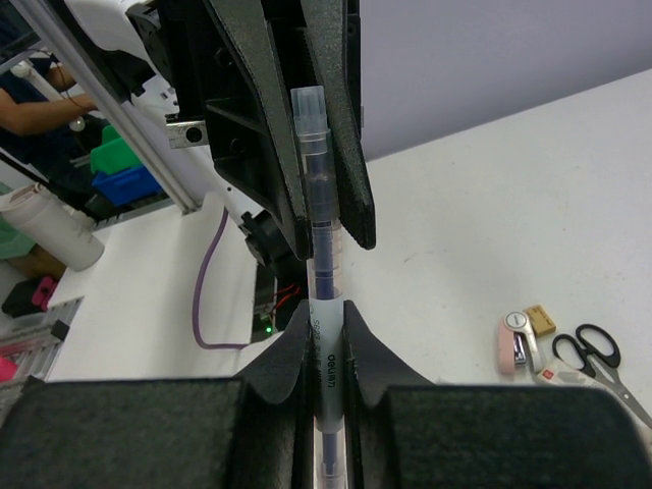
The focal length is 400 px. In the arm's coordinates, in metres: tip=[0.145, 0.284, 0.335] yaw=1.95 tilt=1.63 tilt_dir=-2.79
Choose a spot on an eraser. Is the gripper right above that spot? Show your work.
Eraser: at (544, 326)
Spot straight below the gripper: (330, 298)
Error right in the image ≈ 0.131 m
Error up in the image ≈ 0.147 m (as if seen from straight overhead; perspective puts the point's pixel below the landing spot)
Image right, in the arm's axes = (cos(yaw), sin(yaw)) = (cos(1.95), sin(1.95)) = (-0.370, 0.929)
Image up, in the arm's axes = (-sin(yaw), cos(yaw)) = (-0.929, -0.370)
Move = error right × image right + error up × image up = 0.131 × (-0.370, 0.929) + 0.147 × (-0.929, -0.370) = (-0.185, 0.067) m
Target = tip + move = (0.145, 0.284) + (-0.185, 0.067) = (-0.040, 0.351) m
Distance to move = √((-0.185)² + 0.067²) = 0.197 m
Lined up (within 0.02 m)? 0.197 ≥ 0.02, so no
